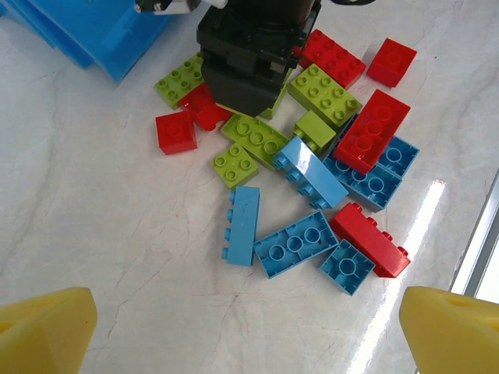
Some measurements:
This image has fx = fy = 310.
Along the approach axis only, how far from the fingertips to the light blue brick? A rough figure will do.
=> 0.14 metres
